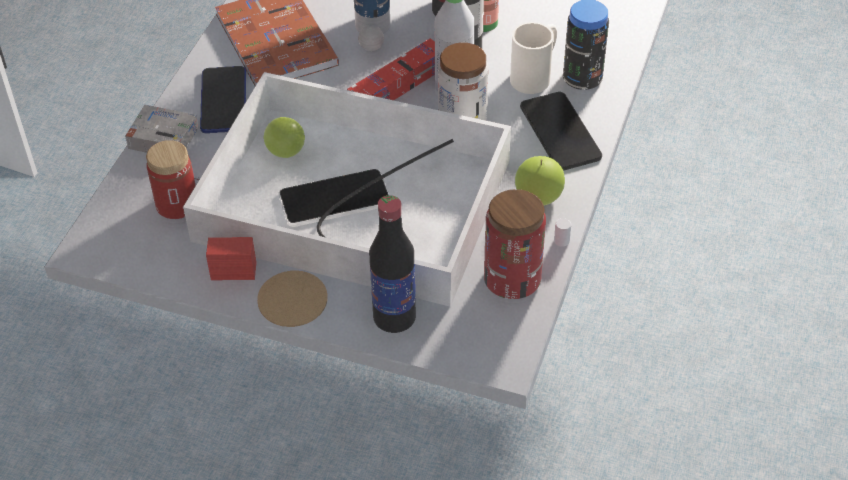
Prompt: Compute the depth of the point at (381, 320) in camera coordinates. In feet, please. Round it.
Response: 6 ft

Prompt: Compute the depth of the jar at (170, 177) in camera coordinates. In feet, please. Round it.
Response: 7 ft

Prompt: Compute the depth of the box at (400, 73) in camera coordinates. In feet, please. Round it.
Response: 7 ft

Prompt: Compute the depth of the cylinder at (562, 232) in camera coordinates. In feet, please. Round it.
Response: 7 ft

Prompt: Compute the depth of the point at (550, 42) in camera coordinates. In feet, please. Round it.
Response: 7 ft

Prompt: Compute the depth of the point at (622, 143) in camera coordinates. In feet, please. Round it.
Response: 11 ft

